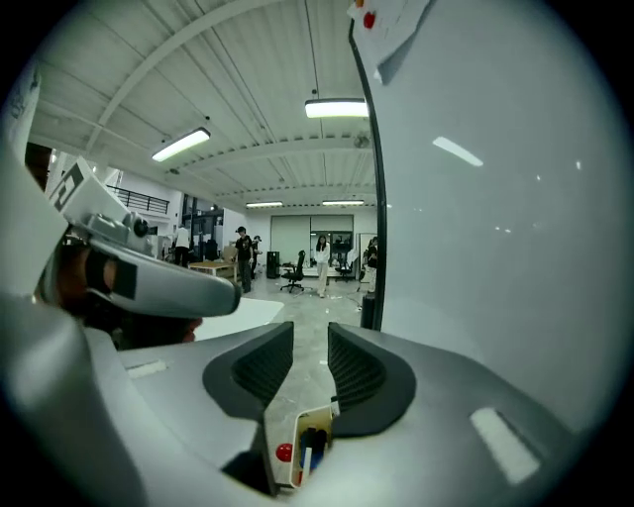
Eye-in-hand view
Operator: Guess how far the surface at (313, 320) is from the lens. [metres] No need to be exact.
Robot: It's 2.5 metres away.
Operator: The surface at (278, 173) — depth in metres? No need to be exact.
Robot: Approximately 3.3 metres.
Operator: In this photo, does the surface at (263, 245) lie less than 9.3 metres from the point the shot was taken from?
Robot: Yes.
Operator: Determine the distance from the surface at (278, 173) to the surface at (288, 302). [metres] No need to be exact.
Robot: Roughly 3.0 metres in a straight line.
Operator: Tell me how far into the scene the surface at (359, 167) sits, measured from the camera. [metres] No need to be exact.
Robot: The surface at (359, 167) sits about 3.0 metres away.
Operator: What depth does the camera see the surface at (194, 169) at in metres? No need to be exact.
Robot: Roughly 2.4 metres.
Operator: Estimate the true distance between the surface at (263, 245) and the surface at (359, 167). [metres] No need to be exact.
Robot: Around 3.8 metres.
